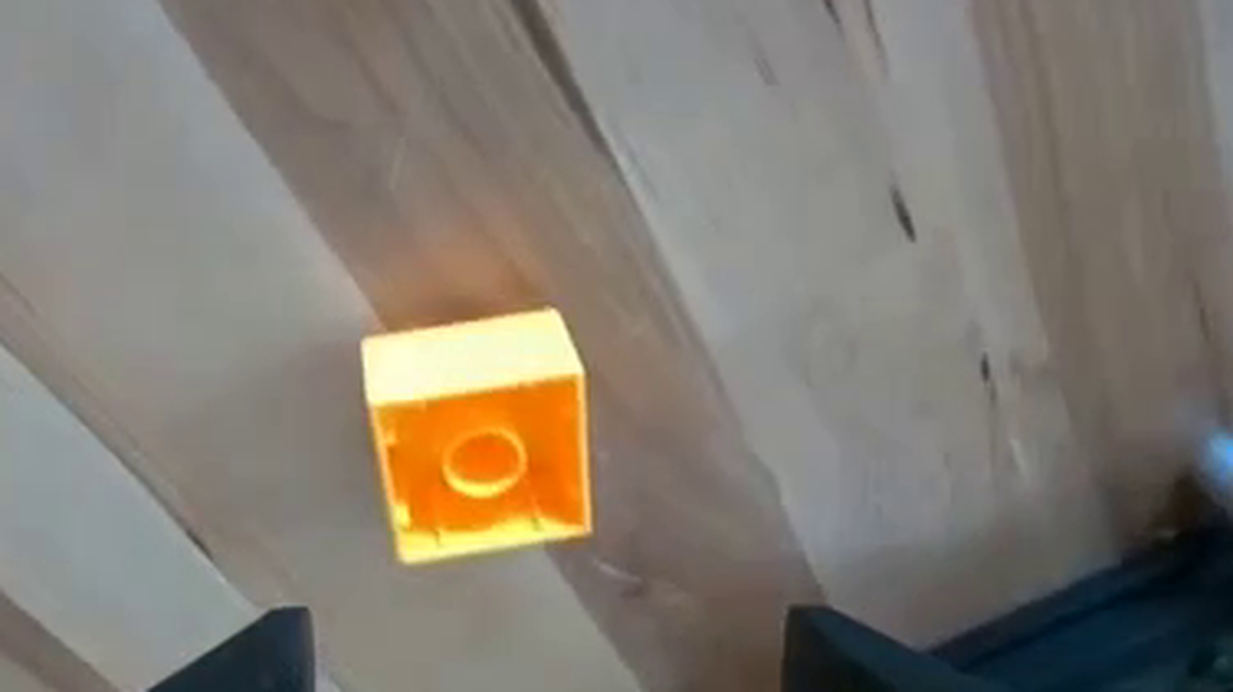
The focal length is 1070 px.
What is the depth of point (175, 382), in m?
0.174
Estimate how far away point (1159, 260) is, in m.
0.185
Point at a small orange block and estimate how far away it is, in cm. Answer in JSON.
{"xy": [473, 382], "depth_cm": 15.5}
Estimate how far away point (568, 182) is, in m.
0.163
